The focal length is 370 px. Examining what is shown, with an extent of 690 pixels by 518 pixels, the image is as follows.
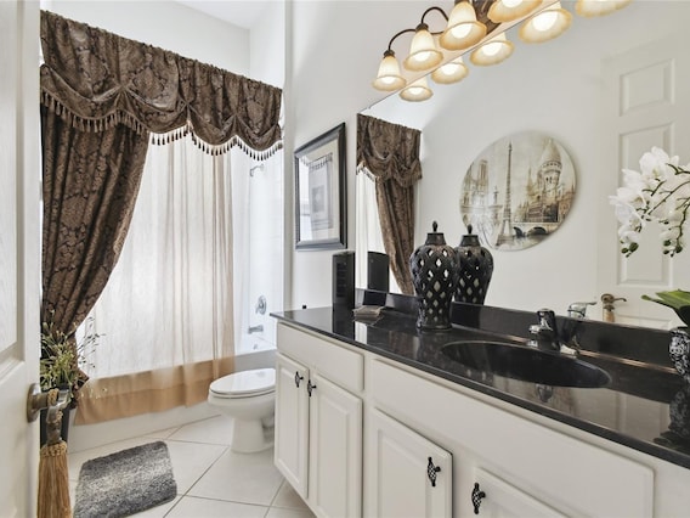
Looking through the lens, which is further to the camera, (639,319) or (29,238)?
(639,319)

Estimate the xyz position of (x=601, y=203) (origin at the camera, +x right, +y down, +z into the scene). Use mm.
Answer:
(773, -167, 1093)

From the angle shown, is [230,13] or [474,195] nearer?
[474,195]

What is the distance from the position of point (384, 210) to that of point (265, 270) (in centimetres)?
142

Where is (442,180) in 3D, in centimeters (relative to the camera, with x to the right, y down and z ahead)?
(43, -34, 160)

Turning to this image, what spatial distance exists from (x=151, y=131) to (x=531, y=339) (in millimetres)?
2452

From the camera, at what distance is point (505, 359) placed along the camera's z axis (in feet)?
4.00

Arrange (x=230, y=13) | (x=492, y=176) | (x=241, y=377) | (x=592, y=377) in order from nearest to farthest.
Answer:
(x=592, y=377), (x=492, y=176), (x=241, y=377), (x=230, y=13)

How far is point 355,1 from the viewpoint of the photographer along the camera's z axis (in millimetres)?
2064

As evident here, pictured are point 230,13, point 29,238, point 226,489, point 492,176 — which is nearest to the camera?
point 29,238

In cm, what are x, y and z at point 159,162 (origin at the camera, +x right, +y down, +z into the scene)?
(-125, -66, 249)

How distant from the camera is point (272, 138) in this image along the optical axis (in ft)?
9.09

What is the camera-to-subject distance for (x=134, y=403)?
239 cm

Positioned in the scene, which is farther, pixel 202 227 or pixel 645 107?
pixel 202 227

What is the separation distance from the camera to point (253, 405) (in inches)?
82.6

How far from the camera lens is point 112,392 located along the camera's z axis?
7.69 ft

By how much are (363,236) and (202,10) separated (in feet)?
7.77

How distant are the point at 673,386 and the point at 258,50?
3.35 m

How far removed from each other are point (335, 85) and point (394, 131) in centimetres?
67

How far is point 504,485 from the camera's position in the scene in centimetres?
80

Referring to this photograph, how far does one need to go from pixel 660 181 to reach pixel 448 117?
86 centimetres

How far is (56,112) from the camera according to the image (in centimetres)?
206

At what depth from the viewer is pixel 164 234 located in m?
2.49
